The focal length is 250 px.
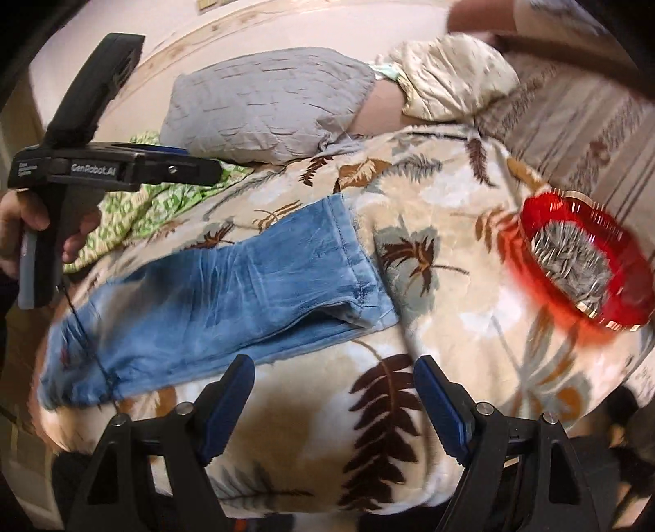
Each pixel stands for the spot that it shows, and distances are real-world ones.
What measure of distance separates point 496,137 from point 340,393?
625mm

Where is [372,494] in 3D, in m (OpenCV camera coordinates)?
(0.030, 0.151, 0.137)

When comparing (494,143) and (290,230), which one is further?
(494,143)

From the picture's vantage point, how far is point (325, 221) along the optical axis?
0.826ft

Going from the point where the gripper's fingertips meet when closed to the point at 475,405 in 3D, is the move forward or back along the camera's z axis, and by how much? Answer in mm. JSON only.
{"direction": "back", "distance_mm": 57}

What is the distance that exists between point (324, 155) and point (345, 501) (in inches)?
22.85

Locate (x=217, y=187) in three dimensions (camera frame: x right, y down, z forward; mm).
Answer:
(-281, -248, 538)

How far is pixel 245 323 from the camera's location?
0.21 metres

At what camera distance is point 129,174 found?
3.68 inches

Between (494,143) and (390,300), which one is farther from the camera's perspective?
(494,143)

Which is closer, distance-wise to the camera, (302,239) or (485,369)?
(485,369)

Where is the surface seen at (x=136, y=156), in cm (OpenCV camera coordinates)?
(-10.6, -7.2, 9.1)

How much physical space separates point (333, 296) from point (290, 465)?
0.14 m

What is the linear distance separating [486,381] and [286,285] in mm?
189

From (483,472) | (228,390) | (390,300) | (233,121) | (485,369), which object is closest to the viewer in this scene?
(483,472)

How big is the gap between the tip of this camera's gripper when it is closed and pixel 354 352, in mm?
75

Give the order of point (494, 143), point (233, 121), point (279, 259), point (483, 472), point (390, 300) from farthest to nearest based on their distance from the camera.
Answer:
point (233, 121) → point (494, 143) → point (279, 259) → point (390, 300) → point (483, 472)

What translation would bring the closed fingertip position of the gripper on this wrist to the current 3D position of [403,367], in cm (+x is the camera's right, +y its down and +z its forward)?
(5.4, 2.5, 5.4)

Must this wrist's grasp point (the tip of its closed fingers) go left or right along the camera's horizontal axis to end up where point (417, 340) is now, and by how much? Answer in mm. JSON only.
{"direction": "right", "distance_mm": 63}

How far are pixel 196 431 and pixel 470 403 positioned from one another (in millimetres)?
94

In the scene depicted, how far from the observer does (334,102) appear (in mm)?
470

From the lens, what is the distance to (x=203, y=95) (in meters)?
0.47

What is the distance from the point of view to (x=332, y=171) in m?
0.46

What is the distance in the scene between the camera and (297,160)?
50.3 centimetres

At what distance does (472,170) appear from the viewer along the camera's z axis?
1.171 ft

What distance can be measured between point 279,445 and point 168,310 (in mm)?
198

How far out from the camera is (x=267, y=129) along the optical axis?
1.498 feet
